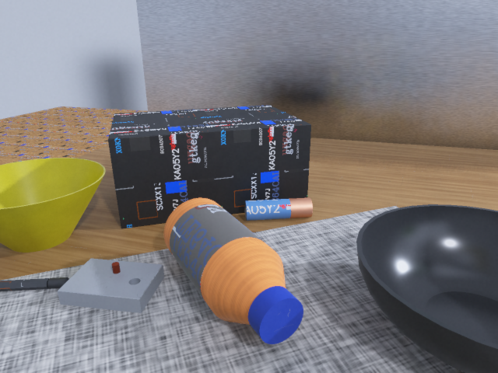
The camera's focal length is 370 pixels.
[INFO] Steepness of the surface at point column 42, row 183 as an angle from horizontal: 56°
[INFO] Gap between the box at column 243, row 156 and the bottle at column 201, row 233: 72 mm
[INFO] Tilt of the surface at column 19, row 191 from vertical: 34°
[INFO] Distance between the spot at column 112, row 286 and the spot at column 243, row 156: 184 mm
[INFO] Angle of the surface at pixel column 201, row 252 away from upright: 40°
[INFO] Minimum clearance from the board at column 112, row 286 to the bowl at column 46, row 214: 48 mm
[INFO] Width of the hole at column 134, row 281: 8 mm
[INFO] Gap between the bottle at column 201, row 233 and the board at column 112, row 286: 10 mm
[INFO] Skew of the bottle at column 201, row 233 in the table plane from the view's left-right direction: 61°
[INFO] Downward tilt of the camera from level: 21°
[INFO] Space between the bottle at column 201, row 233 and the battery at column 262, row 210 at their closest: 57 mm
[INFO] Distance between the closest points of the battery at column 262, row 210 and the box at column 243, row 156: 6 mm
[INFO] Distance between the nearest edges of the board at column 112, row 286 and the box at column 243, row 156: 75 mm
